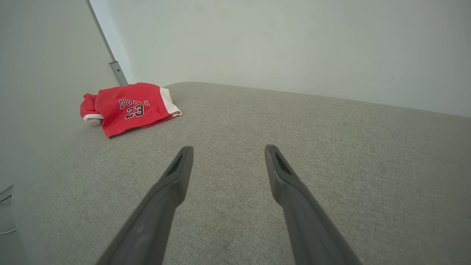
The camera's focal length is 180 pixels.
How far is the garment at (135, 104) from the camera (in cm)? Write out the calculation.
Physical size ≈ 17.5 cm
Opposite edges: (83, 119), (169, 96)
Size in the image = sqrt((169 - 83)^2 + (119 - 96)^2) = 89 px
Depth = focal length * physical size / size in the image = 180 * 17.5 / 89 = 35.4 cm
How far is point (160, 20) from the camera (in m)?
0.672
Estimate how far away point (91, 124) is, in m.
0.390
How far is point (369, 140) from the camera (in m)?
0.216
